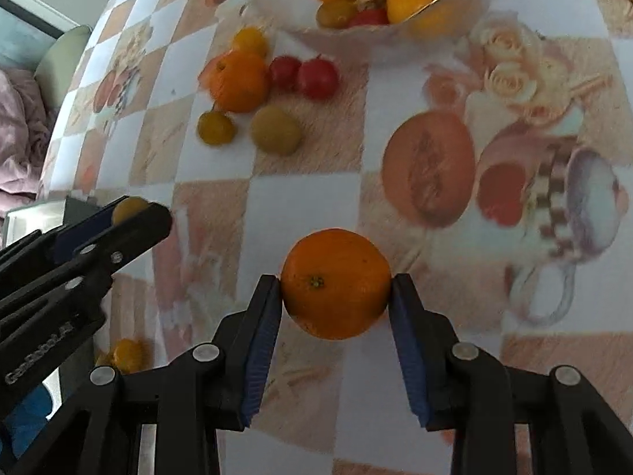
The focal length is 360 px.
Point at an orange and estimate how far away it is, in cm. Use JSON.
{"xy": [336, 284], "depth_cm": 10.8}
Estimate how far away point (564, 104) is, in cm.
12.5
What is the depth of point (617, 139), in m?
0.111
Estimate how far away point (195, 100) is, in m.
0.227
